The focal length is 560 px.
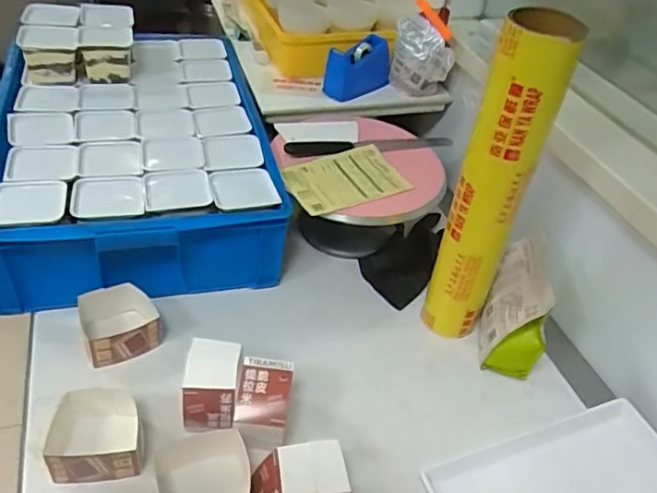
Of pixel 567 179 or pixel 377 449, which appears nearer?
pixel 377 449

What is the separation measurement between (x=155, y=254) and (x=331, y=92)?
0.496 meters

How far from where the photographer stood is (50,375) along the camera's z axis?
2.354 ft

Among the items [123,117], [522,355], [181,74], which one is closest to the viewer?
[522,355]

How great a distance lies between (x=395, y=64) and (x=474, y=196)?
497mm

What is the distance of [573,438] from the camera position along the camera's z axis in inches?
28.17

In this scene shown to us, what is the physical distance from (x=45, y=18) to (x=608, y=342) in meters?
1.089

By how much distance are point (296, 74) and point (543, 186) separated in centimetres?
53.8

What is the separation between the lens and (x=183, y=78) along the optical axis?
1034 mm

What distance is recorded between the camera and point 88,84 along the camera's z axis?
3.186ft

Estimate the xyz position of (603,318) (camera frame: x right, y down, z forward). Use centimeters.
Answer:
(41.4, 10.8, 84.7)

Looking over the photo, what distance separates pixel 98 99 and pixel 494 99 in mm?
649

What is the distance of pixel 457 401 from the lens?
0.754 meters

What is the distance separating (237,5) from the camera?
1.296 meters

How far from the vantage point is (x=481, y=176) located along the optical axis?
2.192 feet

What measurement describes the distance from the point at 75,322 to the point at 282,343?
11.12 inches

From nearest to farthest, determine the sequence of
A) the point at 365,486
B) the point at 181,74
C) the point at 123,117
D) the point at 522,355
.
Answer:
the point at 365,486 < the point at 522,355 < the point at 123,117 < the point at 181,74

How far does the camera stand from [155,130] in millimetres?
899

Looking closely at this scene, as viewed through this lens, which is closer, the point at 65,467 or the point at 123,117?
the point at 65,467

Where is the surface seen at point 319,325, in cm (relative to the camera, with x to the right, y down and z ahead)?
(-1.3, 11.6, 82.6)

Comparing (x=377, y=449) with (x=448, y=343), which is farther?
(x=448, y=343)

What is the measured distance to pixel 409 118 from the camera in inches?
45.13

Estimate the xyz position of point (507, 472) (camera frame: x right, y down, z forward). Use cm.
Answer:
(21.6, 27.1, 67.5)
